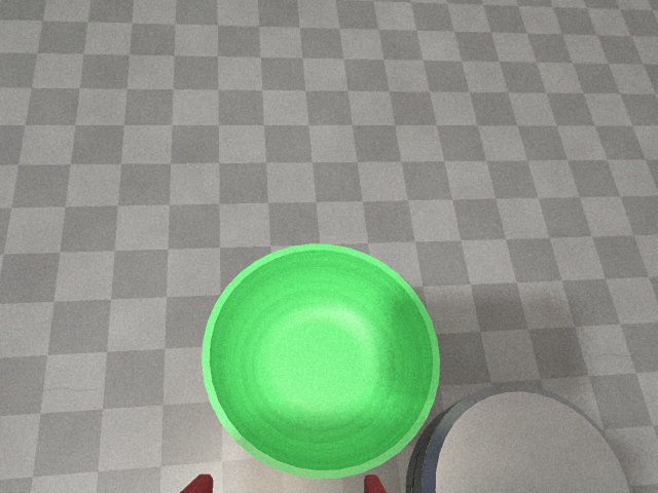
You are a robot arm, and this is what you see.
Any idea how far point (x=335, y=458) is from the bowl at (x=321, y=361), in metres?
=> 0.046 m
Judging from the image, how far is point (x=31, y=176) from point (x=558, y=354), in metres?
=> 0.277 m
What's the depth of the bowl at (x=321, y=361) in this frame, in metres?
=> 0.262 m
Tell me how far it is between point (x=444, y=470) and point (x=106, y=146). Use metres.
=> 0.228 m
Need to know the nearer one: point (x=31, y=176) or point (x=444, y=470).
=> point (x=444, y=470)
